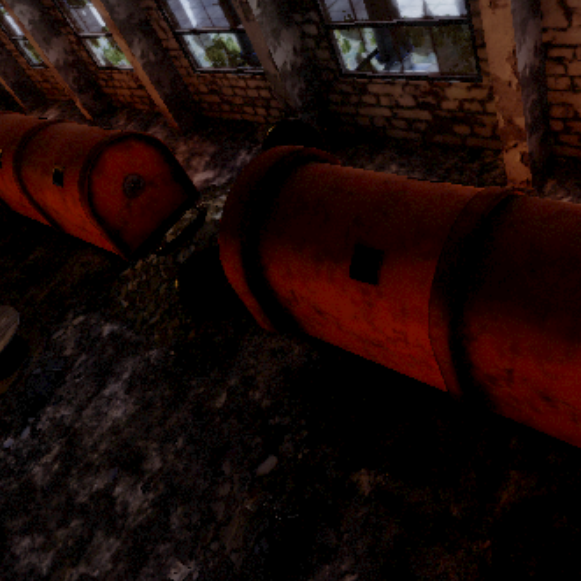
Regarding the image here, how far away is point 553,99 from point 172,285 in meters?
6.97

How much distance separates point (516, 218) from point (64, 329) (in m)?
8.72

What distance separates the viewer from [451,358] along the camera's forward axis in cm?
601

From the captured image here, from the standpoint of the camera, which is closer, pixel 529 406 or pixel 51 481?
pixel 529 406

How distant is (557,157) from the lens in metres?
8.80

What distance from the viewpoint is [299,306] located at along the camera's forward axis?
773 centimetres

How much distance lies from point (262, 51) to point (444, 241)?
20.0 feet

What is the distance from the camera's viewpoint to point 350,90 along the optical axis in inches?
415

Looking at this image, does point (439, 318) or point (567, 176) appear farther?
point (567, 176)

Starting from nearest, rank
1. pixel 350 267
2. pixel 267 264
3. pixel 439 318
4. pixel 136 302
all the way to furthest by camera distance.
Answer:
pixel 439 318 < pixel 350 267 < pixel 267 264 < pixel 136 302

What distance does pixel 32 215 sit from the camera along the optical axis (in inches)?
554

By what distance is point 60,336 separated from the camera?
1095cm

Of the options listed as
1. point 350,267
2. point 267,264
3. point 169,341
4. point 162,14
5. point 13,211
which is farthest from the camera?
point 13,211

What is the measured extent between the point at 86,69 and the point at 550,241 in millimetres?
15463

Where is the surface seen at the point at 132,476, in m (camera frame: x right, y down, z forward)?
(-2.20, 2.59, 8.09)

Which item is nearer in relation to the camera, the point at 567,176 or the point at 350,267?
the point at 350,267

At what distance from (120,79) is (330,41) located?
829cm

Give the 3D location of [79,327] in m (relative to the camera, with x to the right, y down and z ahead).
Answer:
(-3.99, 0.68, 10.94)

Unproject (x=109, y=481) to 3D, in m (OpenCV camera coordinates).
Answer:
(-2.53, 2.68, 8.17)

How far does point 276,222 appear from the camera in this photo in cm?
726

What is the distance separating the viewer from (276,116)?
12652mm

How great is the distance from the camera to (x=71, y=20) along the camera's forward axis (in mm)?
15238

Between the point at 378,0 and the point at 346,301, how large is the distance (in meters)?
6.24
